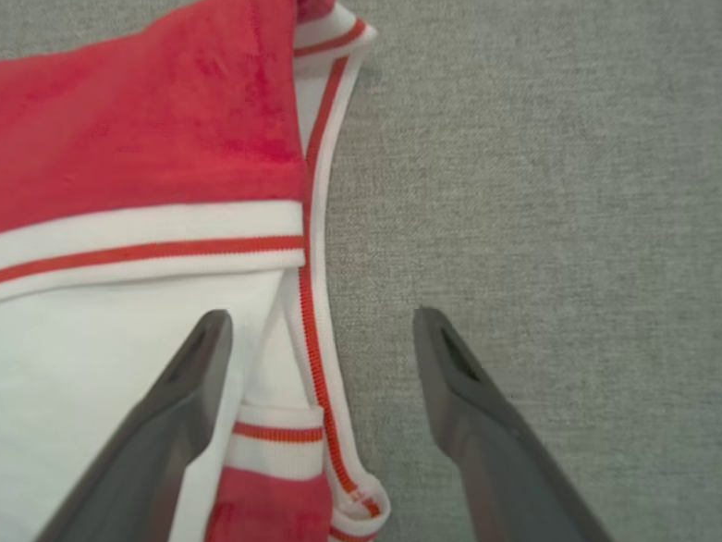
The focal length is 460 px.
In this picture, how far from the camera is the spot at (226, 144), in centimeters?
Roughly 11.0 cm
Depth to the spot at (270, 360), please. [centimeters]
Roughly 11.3 cm
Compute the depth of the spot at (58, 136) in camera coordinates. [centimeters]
Roughly 11.4 cm
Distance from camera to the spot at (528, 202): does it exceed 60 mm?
Yes
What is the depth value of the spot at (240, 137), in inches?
Roughly 4.3 in
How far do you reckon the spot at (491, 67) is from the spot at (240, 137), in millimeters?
Roughly 78 mm
